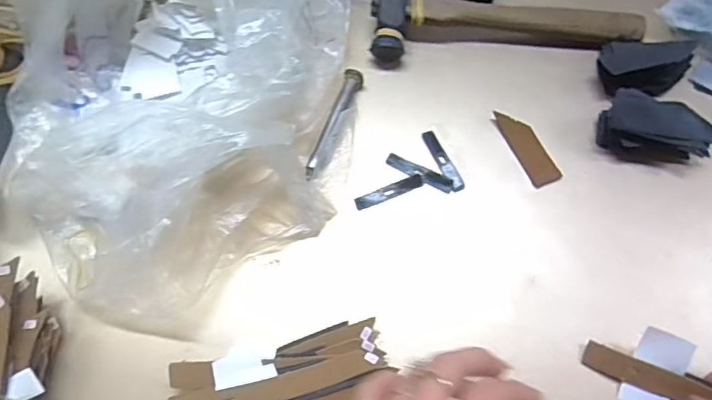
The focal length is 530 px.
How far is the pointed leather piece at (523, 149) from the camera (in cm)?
40.5
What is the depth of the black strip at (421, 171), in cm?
39.4
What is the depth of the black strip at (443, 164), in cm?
40.1
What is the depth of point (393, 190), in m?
0.389
